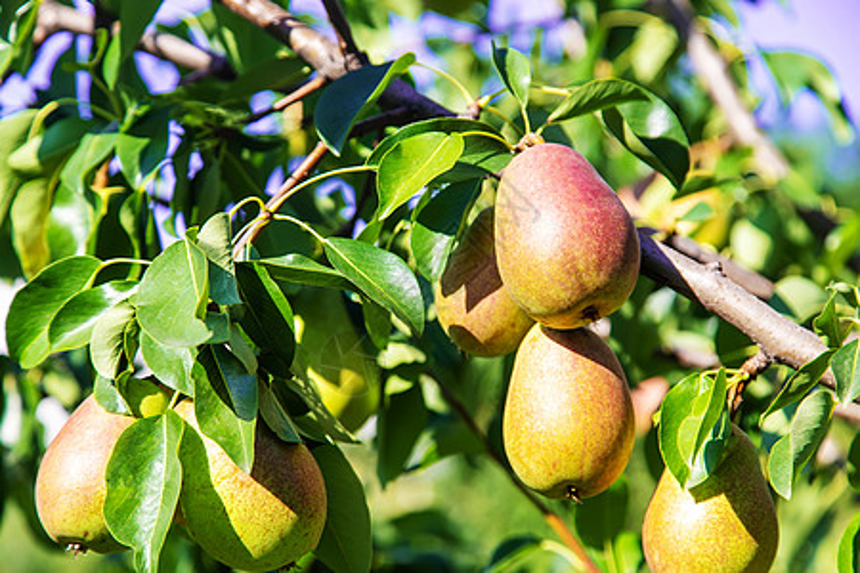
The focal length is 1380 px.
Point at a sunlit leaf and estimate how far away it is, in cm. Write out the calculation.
Position in the image: (224, 409)
Opposite edges: (205, 346), (247, 470)
Size in the image = √((247 - 205)² + (470 - 346)²) = 131 px
Physical size ≈ 5.6 cm
Distance = focal length × physical size / size in the image = 1380 × 5.6 / 131 = 59.0 cm
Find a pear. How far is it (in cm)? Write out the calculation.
Position in the image: (562, 239)
Opposite edges: (534, 146), (589, 321)
Size in the image = √((589 - 534)² + (321 - 146)²) = 183 px
Physical size ≈ 8.4 cm
Distance = focal length × physical size / size in the image = 1380 × 8.4 / 183 = 63.3 cm
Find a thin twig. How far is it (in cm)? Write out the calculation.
Position in the image: (289, 98)
Opposite edges: (247, 123), (323, 79)
Size in the image = √((323 - 247)² + (123 - 79)²) = 88 px
Physical size ≈ 4.8 cm
Distance = focal length × physical size / size in the image = 1380 × 4.8 / 88 = 75.3 cm
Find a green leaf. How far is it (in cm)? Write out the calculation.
Position in the image: (473, 146)
Opposite edges: (383, 140), (513, 155)
Size in the image = √((513 - 383)² + (155 - 140)²) = 131 px
Physical size ≈ 6.4 cm
Distance = focal length × physical size / size in the image = 1380 × 6.4 / 131 = 67.4 cm
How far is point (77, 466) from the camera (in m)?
0.617
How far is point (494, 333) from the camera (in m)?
0.688
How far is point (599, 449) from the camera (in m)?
0.640
